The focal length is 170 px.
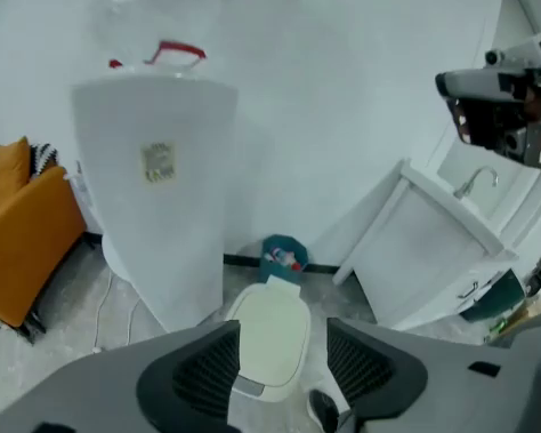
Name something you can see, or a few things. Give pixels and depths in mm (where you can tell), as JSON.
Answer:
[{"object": "white water dispenser", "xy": [151, 170]}, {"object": "white sink cabinet", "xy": [430, 250], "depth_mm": 479}, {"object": "orange sofa", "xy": [14, 239]}]

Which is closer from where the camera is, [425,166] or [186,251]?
[186,251]

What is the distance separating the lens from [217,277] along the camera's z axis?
605 millimetres

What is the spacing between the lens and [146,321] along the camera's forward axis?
60.7 cm

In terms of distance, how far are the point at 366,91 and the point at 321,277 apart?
1.028 meters

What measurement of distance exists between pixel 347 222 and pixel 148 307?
0.893m

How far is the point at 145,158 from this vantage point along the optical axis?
241 millimetres

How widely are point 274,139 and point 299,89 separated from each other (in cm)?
19.1

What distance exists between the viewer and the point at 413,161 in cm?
61.4

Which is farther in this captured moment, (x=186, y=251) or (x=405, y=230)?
(x=405, y=230)

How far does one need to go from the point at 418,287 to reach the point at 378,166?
0.525 m

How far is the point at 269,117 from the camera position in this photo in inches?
21.91

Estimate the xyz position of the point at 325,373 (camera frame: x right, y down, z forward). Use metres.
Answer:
(0.253, 0.726, 0.586)

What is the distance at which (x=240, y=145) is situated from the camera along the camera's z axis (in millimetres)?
610

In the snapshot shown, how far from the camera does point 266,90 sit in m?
0.505

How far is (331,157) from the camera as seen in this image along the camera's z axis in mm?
641

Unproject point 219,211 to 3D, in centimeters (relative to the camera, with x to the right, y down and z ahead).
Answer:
(-13.7, -1.3, 45.6)

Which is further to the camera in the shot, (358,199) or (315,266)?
(315,266)
